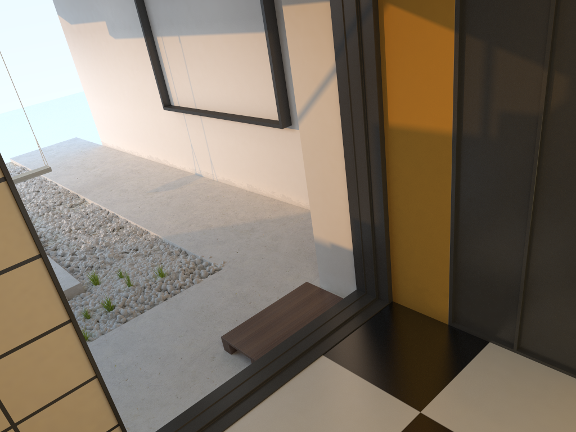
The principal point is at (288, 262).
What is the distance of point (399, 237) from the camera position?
8.57 ft

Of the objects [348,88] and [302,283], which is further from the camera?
[302,283]

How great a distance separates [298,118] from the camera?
110 inches

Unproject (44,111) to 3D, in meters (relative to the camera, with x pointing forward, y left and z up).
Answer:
(14.86, 7.30, 4.55)

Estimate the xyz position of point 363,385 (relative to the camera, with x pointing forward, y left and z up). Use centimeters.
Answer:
(235, -36, -58)

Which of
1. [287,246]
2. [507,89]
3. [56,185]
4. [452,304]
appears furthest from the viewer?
[56,185]

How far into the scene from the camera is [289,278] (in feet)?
11.5

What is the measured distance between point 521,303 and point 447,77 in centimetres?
104

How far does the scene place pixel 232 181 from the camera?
17.0 ft

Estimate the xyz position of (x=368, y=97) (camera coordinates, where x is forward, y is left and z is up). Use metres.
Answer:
(2.31, -0.37, 0.77)

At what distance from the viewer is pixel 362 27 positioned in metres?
2.16

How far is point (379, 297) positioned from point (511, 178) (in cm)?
110

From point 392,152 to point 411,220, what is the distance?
36 cm

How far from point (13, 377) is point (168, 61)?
4.20 meters

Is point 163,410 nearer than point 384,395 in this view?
No

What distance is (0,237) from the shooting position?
1.48 m

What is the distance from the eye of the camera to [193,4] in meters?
4.33

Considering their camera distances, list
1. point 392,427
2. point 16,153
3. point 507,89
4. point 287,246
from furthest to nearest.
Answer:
point 16,153
point 287,246
point 392,427
point 507,89

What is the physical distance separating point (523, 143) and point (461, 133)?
0.88 feet

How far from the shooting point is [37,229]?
5069 millimetres

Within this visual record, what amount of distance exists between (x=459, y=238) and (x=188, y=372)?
1625 millimetres

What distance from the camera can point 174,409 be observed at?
258 centimetres
